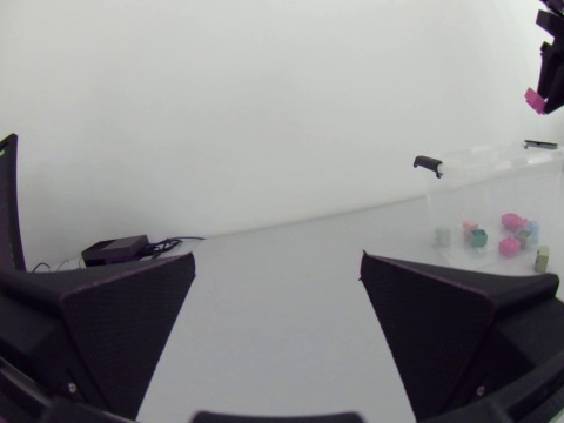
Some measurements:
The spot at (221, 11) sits 637mm from the camera.
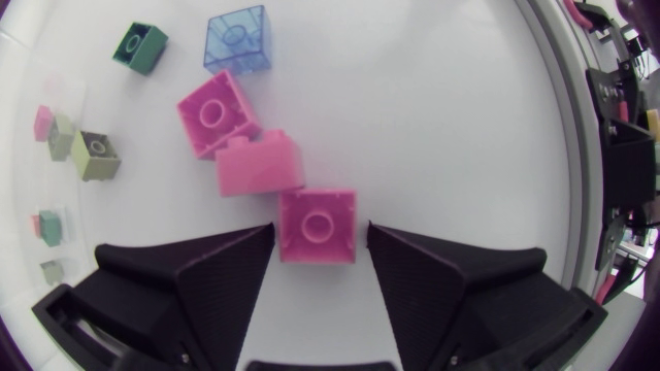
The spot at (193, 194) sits 118mm from the camera.
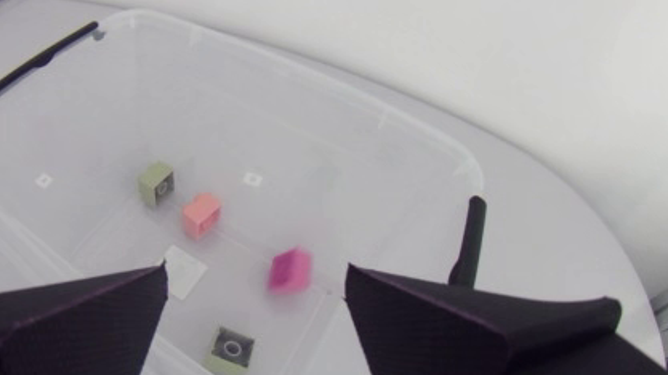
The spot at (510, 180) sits 505mm from the camera.
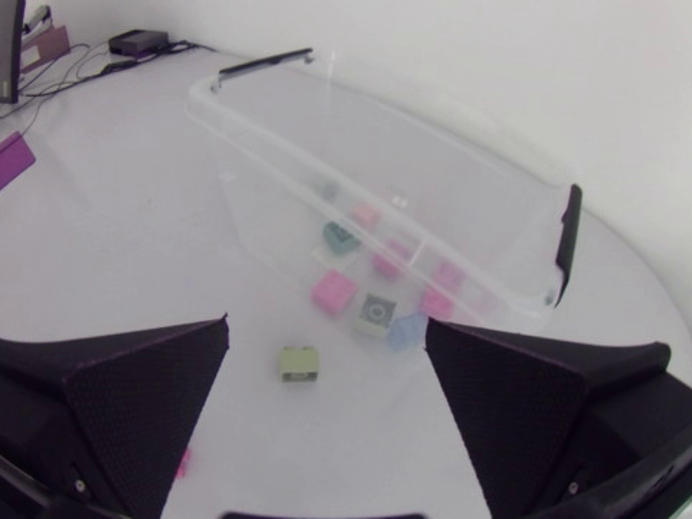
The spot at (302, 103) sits 310mm from the camera.
